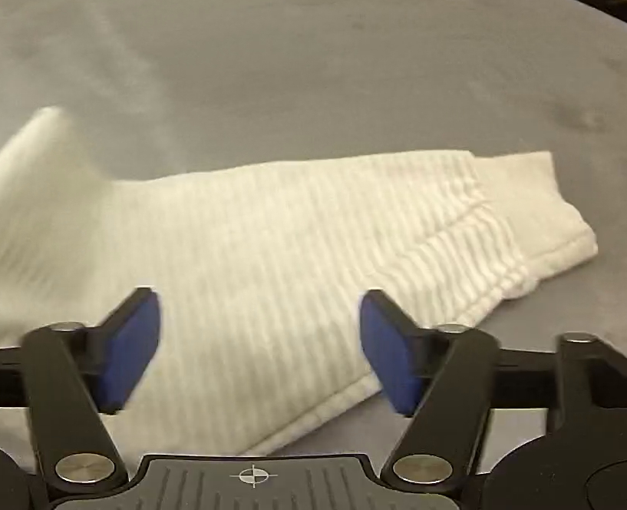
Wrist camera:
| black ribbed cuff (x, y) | not in view |
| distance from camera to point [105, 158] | 20.4 centimetres |
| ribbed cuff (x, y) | [548, 211] |
